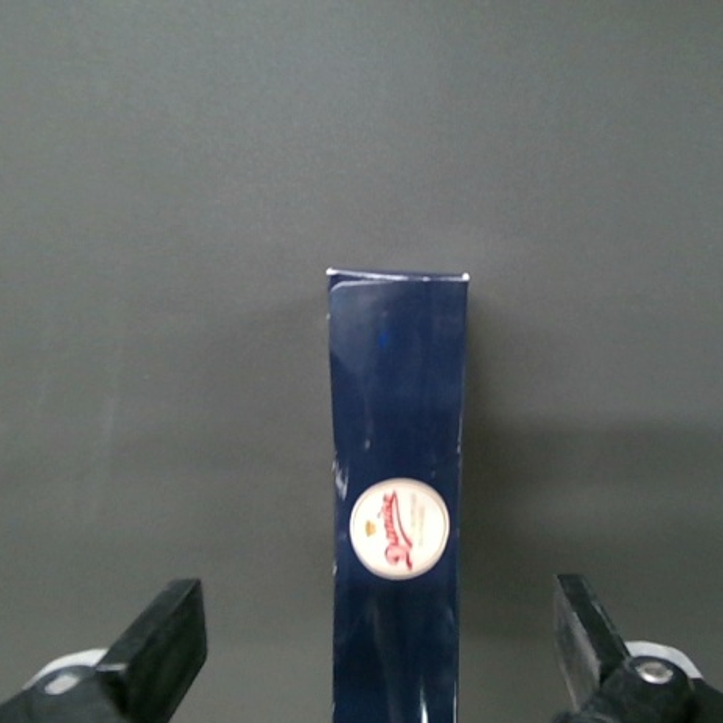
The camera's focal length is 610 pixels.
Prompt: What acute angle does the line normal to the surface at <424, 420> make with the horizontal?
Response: 87 deg

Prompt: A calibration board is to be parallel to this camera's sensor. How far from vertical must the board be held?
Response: 82 deg

